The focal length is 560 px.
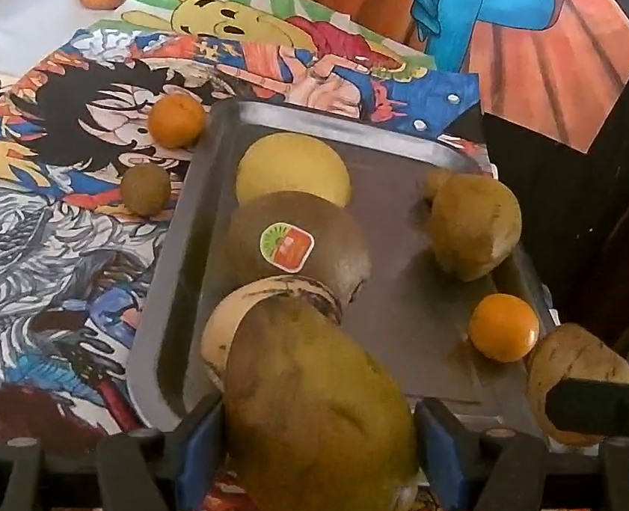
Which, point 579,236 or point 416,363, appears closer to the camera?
point 416,363

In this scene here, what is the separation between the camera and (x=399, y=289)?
0.961 ft

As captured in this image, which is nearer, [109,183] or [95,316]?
[95,316]

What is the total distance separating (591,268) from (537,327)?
3.019 ft

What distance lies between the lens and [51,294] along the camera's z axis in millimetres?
215

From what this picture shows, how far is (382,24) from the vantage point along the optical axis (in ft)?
2.77

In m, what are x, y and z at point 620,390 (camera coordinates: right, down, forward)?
(0.103, 0.045, 0.163)

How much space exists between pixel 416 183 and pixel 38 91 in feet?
0.92

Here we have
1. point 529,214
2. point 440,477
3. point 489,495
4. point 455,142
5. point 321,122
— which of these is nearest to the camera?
point 489,495

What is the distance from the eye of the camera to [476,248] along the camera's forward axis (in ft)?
0.94

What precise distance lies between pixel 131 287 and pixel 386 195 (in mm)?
195

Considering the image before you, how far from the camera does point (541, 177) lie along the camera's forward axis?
3.221ft

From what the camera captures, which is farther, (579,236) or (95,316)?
(579,236)

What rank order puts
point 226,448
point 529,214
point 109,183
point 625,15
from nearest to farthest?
point 226,448 < point 109,183 < point 625,15 < point 529,214

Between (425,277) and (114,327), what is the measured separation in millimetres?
174

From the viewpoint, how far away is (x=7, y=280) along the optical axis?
0.21m

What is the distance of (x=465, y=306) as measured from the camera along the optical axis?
296 millimetres

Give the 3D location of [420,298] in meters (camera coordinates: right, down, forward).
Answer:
(0.057, 0.023, 0.291)

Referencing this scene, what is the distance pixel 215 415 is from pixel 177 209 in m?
0.17

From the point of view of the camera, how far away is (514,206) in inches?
11.76

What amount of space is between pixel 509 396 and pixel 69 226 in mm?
229

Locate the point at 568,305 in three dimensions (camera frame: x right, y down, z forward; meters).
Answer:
(0.546, 0.105, 1.100)

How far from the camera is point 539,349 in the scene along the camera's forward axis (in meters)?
0.20
